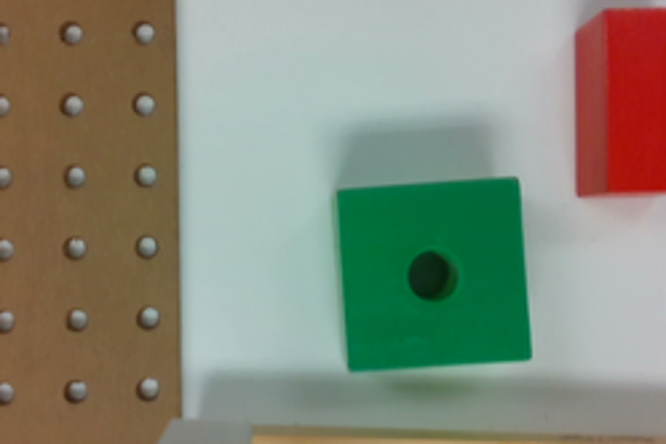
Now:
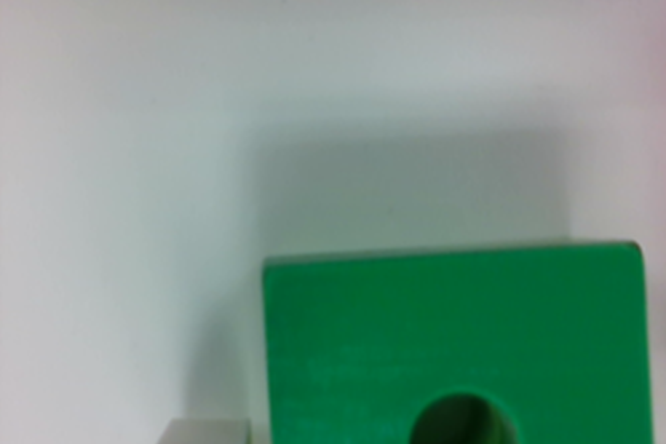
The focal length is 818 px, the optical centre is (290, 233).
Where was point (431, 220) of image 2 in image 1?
[419, 173]
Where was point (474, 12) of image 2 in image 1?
[440, 63]
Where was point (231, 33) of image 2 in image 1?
[312, 76]
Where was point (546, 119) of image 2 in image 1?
[479, 118]
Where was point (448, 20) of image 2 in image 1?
[426, 67]
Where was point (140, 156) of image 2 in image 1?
[265, 141]
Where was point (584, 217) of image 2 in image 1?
[499, 170]
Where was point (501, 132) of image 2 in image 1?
[455, 126]
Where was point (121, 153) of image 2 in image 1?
[255, 139]
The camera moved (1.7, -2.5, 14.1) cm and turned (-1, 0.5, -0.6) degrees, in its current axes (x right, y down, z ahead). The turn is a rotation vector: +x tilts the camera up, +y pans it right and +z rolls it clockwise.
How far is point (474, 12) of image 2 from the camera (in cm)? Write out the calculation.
Same point in image 1: (440, 63)
Lens distortion: small
Without the rotation = (440, 63) rotated by (1, -0.5, 0.6) degrees = (435, 50)
Disparity in x = 435 - 474 = -39 px
Pixels from centre = 435 - 290 = 145 px
Depth = (focal length * move right - pixels from centre * move ahead) / disparity = (818 * 1.7 - 145 * 14.1) / (-39) = (1390.6 - 2044.5) / (-39) = -653.9 / (-39) = 16.8 cm
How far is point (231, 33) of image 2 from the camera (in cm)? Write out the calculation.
Same point in image 1: (312, 76)
Lens distortion: small
Without the rotation = (312, 76) rotated by (1, -0.5, 0.6) degrees = (307, 61)
Disparity in x = 307 - 231 = 76 px
Pixels from centre = 307 - 290 = 17 px
Depth = (focal length * move right - pixels from centre * move ahead) / disparity = (818 * 1.7 - 17 * 14.1) / 76 = (1390.6 - 239.7) / 76 = 1150.9 / 76 = 15.1 cm
